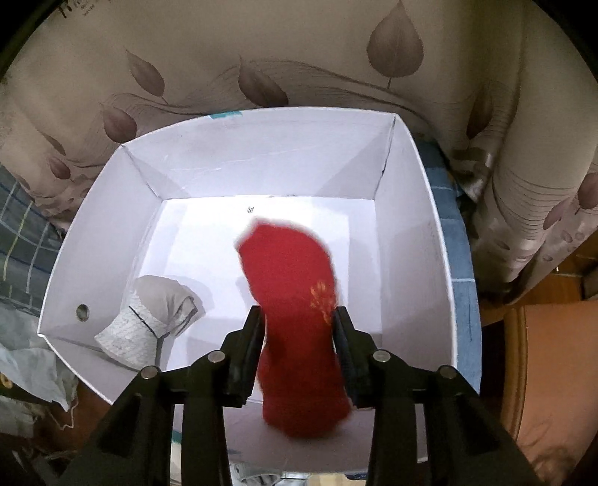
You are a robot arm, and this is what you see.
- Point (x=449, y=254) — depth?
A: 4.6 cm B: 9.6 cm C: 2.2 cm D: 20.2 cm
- D
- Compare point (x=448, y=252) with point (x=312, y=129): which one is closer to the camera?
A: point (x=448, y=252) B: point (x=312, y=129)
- B
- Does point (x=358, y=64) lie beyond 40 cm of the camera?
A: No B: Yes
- A
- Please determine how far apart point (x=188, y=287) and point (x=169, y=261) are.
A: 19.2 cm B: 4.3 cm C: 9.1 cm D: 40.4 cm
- B
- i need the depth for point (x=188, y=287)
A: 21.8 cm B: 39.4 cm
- A
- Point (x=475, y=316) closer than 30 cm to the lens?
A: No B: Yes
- B
